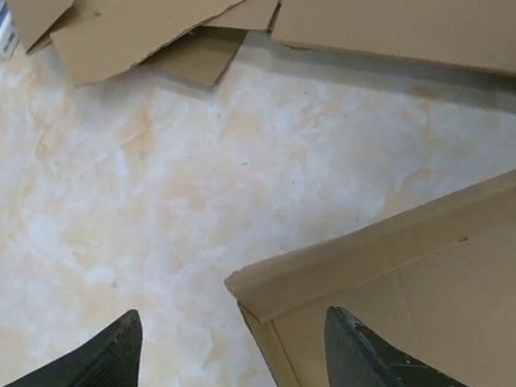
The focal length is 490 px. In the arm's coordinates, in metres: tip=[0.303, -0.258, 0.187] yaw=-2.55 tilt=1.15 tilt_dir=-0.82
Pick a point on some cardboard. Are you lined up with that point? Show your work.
Cardboard: pixel (491, 28)
Where the gripper would land if lowered vertically: (285, 337)
Error right in the image ≈ 0.110 m
Error up in the image ≈ 0.179 m
Image right, in the arm's axes = (cos(yaw), sin(yaw)) = (cos(-2.55), sin(-2.55)) = (-0.830, -0.558)
Image up, in the arm's axes = (-sin(yaw), cos(yaw)) = (0.558, -0.830)
Move = error right * image right + error up * image up = 0.110 * (-0.830, -0.558) + 0.179 * (0.558, -0.830) = (0.009, -0.210) m
Goal = tip + move = (0.303, -0.258) + (0.009, -0.210) = (0.312, -0.468) m
Length of the move = sqrt(0.009^2 + (-0.210)^2) = 0.210 m
Lined up (within 0.02 m)? 0.210 >= 0.02, so no
